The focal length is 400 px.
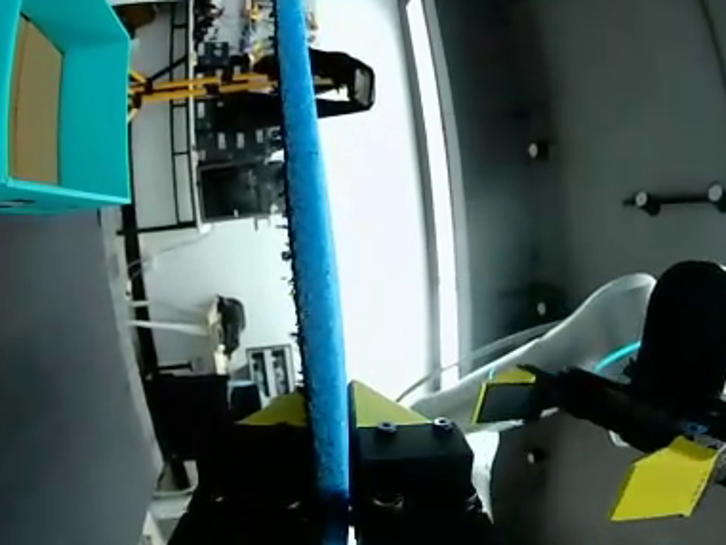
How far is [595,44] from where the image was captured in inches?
80.41

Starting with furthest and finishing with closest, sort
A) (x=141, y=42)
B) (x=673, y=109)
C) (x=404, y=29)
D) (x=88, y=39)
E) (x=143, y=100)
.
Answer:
1. (x=404, y=29)
2. (x=141, y=42)
3. (x=143, y=100)
4. (x=673, y=109)
5. (x=88, y=39)

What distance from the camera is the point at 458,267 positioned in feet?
10.368

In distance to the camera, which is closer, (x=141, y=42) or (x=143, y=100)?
(x=143, y=100)

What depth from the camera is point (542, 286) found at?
3.196m

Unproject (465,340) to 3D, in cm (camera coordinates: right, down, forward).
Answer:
(84.7, 56.6, 322.4)

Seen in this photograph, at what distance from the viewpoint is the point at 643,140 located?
6.273 feet

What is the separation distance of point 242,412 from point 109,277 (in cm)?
123.6

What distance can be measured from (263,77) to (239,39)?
35.98 inches

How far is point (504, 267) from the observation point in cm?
325.7

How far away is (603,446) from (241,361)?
291.2 cm

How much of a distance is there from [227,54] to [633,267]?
3.130m

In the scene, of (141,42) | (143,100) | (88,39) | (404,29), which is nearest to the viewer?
(88,39)

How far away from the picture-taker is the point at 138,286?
2.842m

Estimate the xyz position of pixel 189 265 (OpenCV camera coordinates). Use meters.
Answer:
(-1.347, -0.032, 2.940)

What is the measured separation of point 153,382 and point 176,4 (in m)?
2.931

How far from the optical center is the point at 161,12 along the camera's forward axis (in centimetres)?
251.1

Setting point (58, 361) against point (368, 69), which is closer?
point (58, 361)

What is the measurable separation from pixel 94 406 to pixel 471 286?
297.1 centimetres

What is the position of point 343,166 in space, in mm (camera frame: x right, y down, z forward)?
(-151, -854, 3183)

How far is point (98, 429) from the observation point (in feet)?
1.890

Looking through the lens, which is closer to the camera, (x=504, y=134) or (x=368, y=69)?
(x=368, y=69)

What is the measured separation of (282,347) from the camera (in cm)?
312.4
